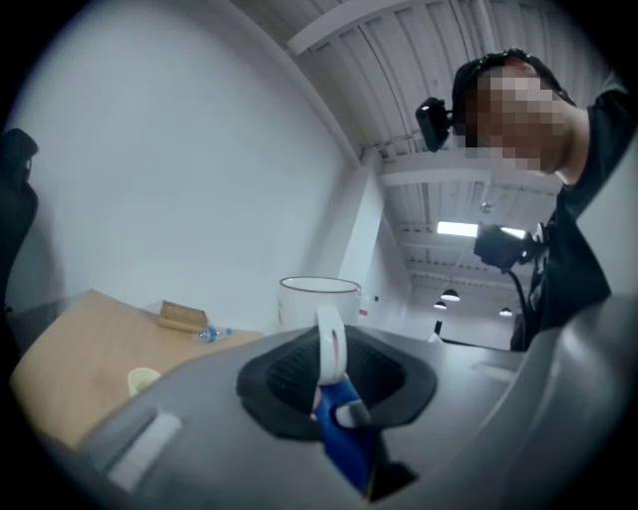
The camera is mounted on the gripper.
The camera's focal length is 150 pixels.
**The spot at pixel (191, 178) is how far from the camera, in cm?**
The spot at pixel (191, 178) sits about 55.5 centimetres away.

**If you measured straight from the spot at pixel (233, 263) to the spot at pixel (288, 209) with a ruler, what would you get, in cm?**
Best guess: 50.9 centimetres.

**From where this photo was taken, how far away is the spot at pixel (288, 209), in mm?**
Depth: 1012 millimetres.

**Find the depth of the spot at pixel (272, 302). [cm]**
The spot at pixel (272, 302) sits about 98.7 centimetres away.

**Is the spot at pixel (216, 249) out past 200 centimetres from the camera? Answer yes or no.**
no

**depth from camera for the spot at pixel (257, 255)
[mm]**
Roughly 885 millimetres.

